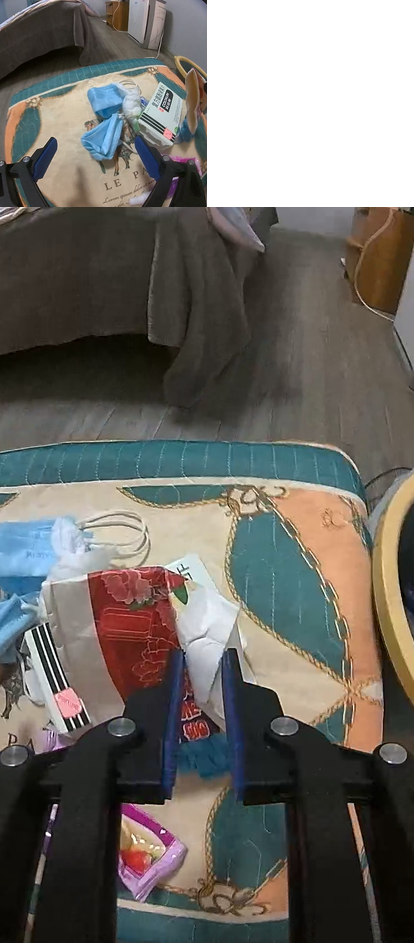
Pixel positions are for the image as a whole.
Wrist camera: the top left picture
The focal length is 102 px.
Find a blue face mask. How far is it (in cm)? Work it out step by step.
Position in the image: (104, 137)
Edges: (97, 125), (115, 151)
Size in the image = √((115 - 97)² + (151 - 125)²) = 32 px
Physical size ≈ 4.7 cm
Depth = focal length × physical size / size in the image = 102 × 4.7 / 32 = 15.0 cm
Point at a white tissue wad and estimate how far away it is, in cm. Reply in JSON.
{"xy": [131, 103], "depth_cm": 16.8}
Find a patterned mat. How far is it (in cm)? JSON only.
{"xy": [62, 125], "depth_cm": 18.5}
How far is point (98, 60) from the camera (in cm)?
68.3
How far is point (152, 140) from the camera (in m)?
0.14
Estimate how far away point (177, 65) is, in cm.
23.4
